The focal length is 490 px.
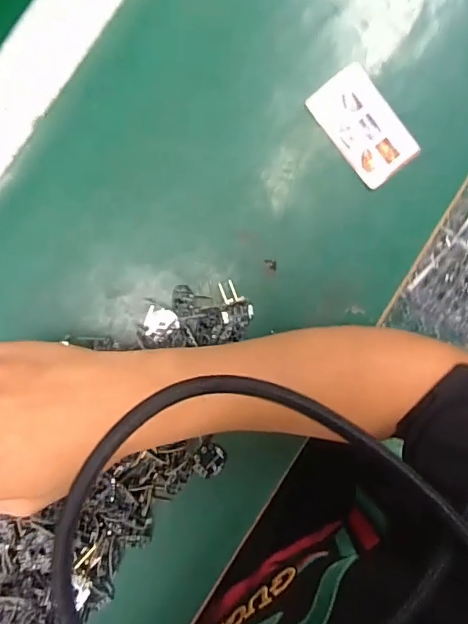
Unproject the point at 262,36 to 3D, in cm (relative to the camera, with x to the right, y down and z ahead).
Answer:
(2.3, -22.3, 39.5)

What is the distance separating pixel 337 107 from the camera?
0.377 m

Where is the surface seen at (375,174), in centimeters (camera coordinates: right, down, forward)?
(10.9, -10.7, 37.8)

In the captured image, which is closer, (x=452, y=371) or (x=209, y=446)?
(x=452, y=371)

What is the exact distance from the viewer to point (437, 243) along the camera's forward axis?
102.0 centimetres

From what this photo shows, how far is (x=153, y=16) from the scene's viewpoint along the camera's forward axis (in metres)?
0.371

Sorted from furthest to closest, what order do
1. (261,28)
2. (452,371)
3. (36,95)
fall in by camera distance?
(261,28) > (36,95) > (452,371)

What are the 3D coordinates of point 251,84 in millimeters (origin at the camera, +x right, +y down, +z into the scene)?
(14, -182, 391)

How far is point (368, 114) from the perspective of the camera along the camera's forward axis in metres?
0.379

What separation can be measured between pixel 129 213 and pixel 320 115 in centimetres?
16.5

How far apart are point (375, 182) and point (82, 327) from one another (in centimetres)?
24.8

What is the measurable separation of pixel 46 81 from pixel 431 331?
2.898 feet

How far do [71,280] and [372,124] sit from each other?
0.260 meters

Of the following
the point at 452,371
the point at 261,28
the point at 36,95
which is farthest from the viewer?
the point at 261,28

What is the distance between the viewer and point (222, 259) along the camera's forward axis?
37.4 cm

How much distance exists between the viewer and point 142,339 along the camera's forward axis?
35.0 cm

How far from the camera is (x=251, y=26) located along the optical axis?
397mm

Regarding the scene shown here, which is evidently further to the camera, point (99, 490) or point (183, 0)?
point (183, 0)

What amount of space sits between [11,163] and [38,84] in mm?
63

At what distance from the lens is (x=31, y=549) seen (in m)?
0.316

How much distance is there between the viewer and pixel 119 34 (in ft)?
1.191

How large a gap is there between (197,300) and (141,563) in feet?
0.863
